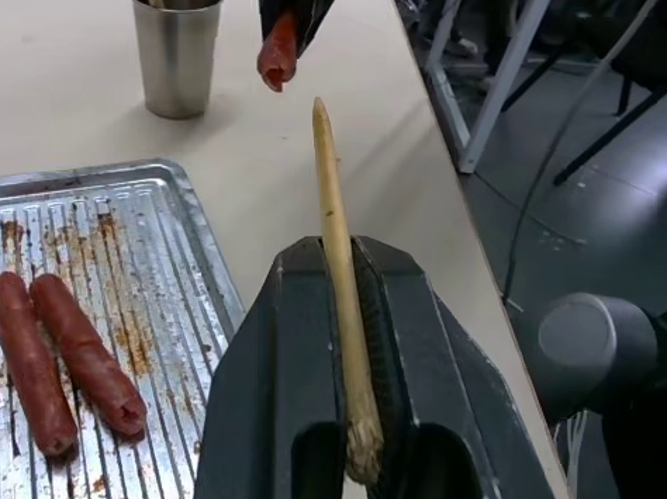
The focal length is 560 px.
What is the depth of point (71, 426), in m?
0.21
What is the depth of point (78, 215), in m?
0.31
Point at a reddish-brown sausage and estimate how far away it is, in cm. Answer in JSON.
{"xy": [26, 350], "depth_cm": 23.1}
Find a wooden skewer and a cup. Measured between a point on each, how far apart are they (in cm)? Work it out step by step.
Wooden skewer: pixel (363, 423), depth ≈ 6.4 cm
Cup: pixel (176, 34), depth ≈ 36.6 cm
Difference in the image plane ≈ 16.8 cm
Depth difference = 36.6 − 6.4 = 30.2 cm
Distance = √(difference in the image plane² + depth difference²) = √(16.8² + 30.2²) = 34.6 cm
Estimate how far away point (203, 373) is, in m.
0.24
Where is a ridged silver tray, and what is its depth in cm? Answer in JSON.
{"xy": [123, 231], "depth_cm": 30.5}
